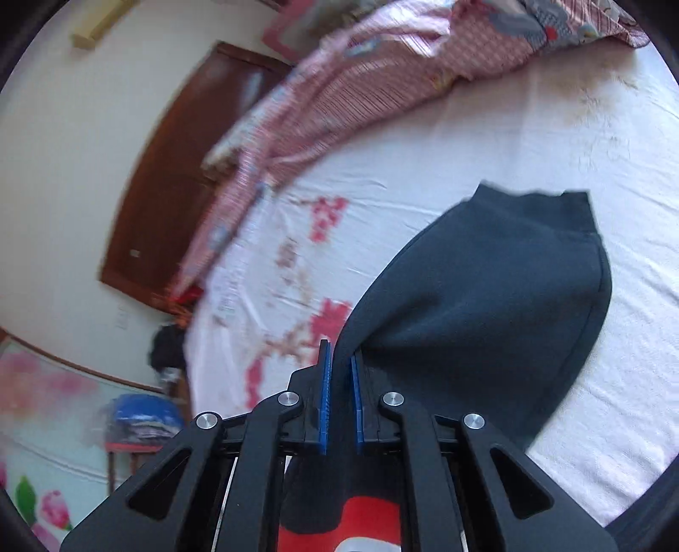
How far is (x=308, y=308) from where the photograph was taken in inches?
16.21

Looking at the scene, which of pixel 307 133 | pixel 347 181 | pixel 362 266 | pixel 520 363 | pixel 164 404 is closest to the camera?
pixel 520 363

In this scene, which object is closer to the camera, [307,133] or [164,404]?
[307,133]

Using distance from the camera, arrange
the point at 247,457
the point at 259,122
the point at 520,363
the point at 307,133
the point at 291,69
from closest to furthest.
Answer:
1. the point at 247,457
2. the point at 520,363
3. the point at 307,133
4. the point at 259,122
5. the point at 291,69

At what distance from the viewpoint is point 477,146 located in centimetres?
24.9

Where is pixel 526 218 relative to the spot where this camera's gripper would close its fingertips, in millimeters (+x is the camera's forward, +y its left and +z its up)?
(41, -151, 91)

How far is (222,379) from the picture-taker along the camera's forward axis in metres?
0.620

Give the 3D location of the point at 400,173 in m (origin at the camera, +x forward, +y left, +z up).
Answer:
(0.338, -0.085, 0.157)

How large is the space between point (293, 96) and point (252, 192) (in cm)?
33.9

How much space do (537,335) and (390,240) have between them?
22.1 centimetres

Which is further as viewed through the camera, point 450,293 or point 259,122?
point 259,122

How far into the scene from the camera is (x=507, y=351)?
0.421 feet

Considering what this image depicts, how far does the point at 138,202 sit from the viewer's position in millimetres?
1200

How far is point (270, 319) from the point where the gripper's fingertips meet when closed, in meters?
0.397

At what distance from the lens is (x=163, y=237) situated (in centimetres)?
133.2

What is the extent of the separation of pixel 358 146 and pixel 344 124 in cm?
8.2

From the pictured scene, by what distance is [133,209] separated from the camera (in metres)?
1.196

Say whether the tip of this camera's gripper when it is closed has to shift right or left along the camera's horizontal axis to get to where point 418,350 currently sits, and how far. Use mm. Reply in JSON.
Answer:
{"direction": "right", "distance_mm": 40}

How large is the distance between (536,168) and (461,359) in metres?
0.214

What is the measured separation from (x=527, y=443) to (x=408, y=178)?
331 mm

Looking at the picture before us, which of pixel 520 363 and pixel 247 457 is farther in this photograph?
pixel 520 363

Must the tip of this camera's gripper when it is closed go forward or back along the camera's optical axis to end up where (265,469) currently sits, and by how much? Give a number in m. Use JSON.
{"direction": "back", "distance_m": 0.083}

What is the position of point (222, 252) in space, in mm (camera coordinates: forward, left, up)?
(902, 437, 120)

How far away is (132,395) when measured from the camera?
90.6 centimetres

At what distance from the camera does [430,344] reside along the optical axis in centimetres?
12.9

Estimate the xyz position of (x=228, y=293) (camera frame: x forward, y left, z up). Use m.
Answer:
(0.734, 0.332, -0.027)

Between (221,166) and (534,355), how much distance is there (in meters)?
1.310
